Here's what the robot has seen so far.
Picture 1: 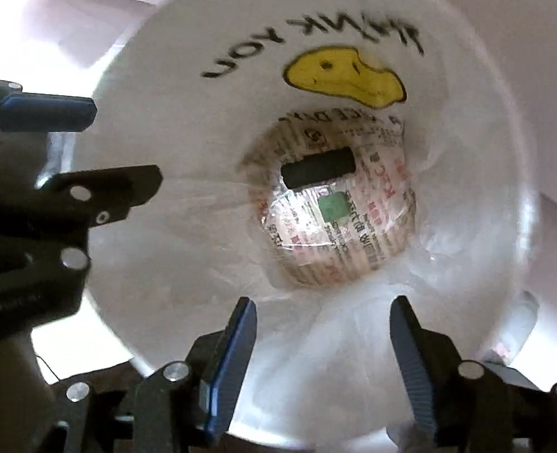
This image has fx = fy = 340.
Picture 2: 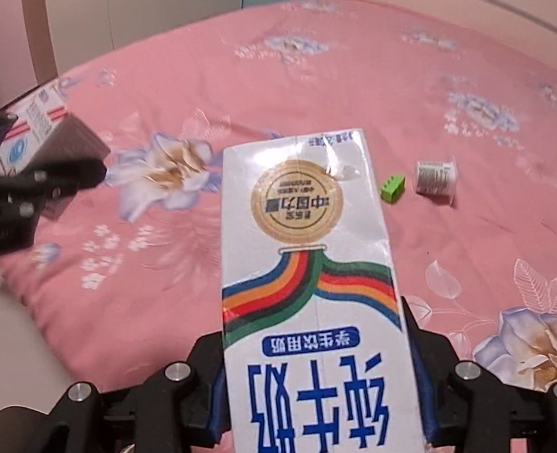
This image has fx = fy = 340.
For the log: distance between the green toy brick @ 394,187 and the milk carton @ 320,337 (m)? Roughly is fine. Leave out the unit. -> 0.43
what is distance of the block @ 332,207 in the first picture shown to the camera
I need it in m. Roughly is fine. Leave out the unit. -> 0.40
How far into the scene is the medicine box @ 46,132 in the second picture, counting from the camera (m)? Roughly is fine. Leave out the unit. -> 0.14
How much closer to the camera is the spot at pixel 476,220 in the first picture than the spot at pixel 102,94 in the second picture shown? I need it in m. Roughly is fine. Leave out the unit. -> 0.55
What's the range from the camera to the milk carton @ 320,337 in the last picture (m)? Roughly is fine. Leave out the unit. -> 0.08
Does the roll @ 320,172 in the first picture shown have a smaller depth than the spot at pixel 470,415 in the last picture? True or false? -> False.
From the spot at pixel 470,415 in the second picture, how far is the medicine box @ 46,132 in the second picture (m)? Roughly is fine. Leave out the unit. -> 0.20
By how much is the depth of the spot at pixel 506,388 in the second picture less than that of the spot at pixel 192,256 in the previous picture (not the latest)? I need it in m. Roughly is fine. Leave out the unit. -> 0.21
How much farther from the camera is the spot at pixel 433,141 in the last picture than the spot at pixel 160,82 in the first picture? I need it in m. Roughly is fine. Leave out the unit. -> 0.40
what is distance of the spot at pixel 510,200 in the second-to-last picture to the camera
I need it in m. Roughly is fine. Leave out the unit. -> 0.12
